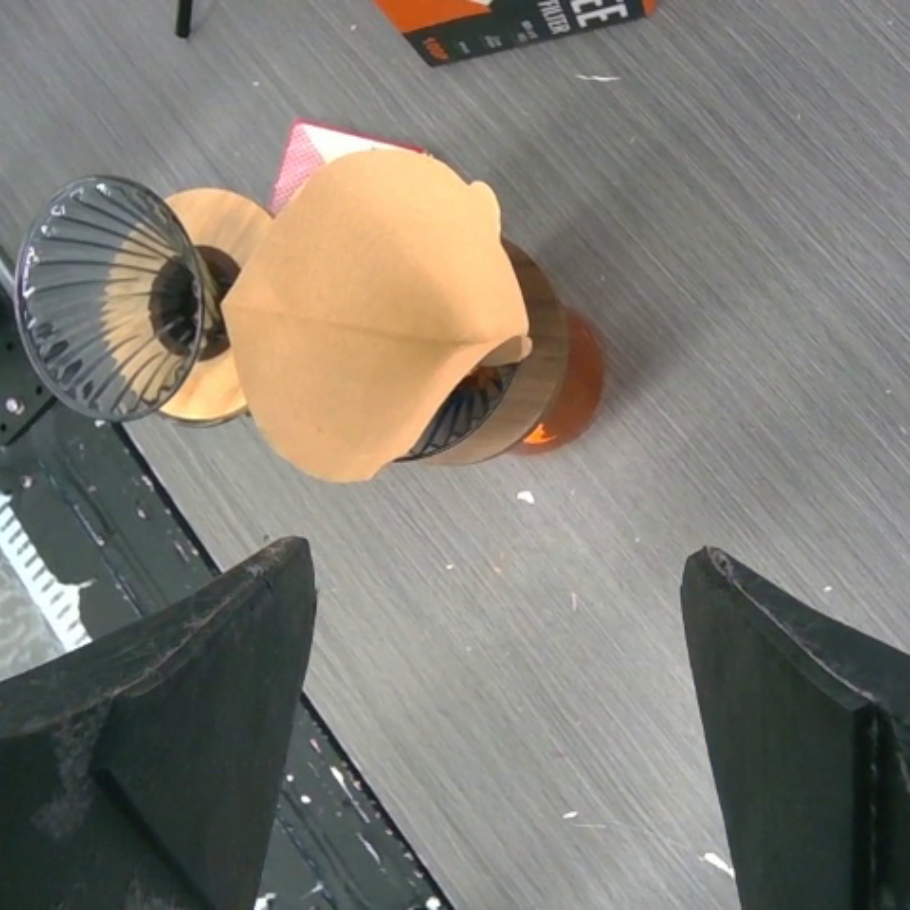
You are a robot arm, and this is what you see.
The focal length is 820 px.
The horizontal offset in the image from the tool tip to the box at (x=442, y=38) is 1.4 in to the left.
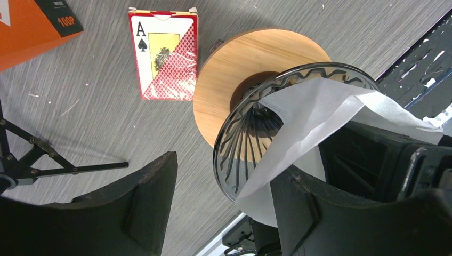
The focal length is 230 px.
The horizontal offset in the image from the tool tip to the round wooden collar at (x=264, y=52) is 1.2 in to the right.
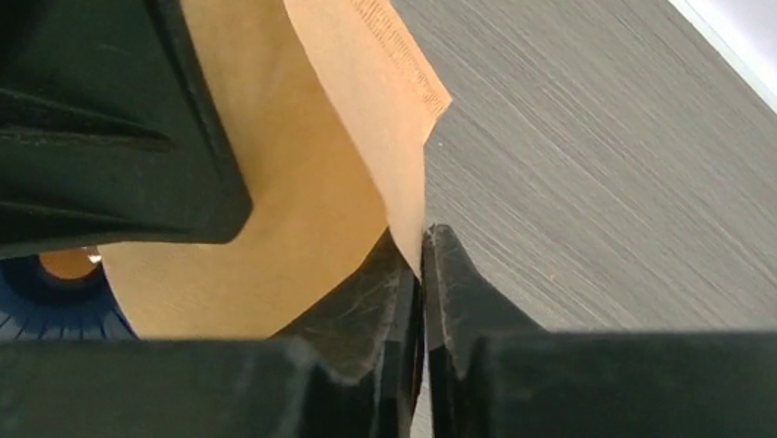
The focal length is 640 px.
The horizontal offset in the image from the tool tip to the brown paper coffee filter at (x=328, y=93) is 0.8 in to the left.
